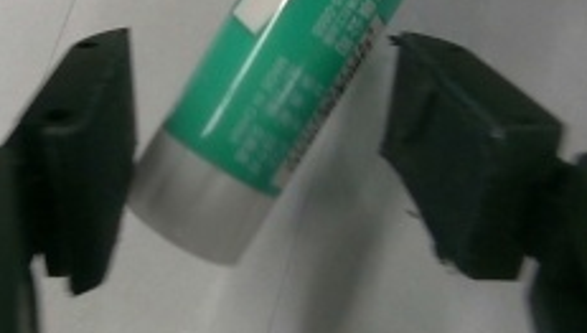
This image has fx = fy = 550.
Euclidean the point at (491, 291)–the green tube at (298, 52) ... 67 mm
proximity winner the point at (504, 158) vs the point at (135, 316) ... the point at (504, 158)
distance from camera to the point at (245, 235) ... 96 mm
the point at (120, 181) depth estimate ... 85 mm
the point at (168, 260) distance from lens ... 141 mm
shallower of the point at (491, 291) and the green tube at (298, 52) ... the green tube at (298, 52)
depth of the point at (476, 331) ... 120 mm
